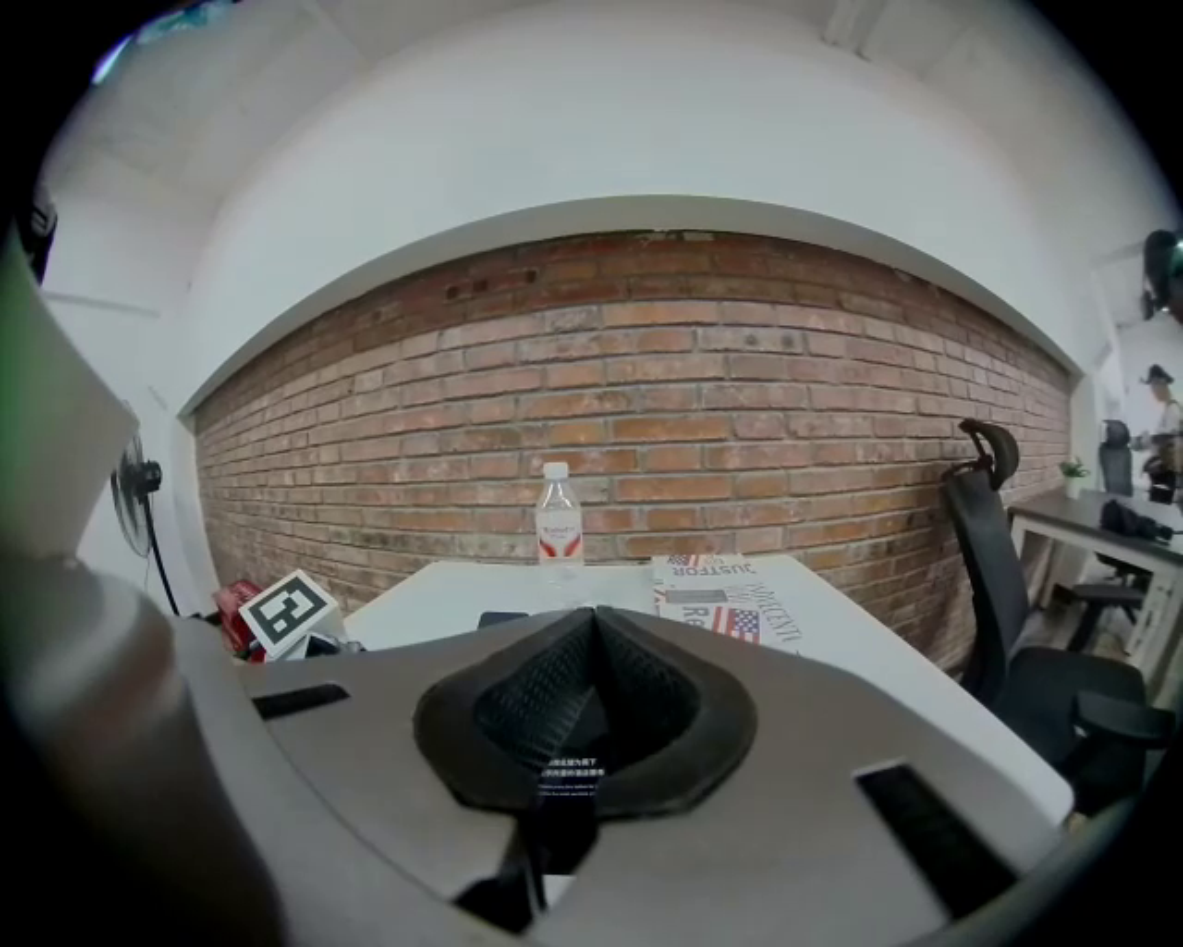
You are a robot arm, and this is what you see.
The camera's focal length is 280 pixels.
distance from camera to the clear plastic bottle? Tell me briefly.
351 mm from the camera.
